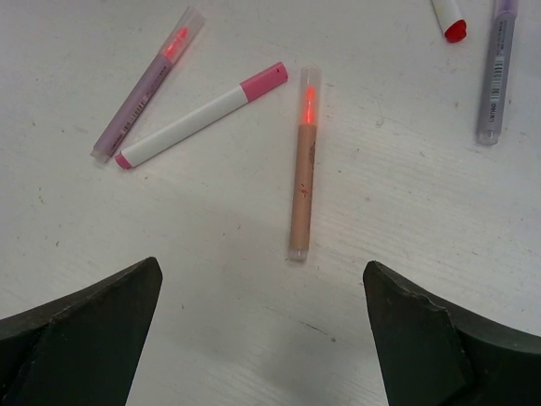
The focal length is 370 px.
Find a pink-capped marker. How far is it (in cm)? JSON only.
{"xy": [274, 75], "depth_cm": 22.9}
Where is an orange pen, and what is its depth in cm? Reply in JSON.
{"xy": [310, 74], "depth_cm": 22.6}
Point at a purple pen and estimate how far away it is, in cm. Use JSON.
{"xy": [192, 21], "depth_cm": 24.7}
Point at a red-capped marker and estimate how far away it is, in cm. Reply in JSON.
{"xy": [453, 25], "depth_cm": 22.0}
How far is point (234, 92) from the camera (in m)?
0.229
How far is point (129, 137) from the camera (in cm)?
24.3
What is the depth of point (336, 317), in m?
0.206
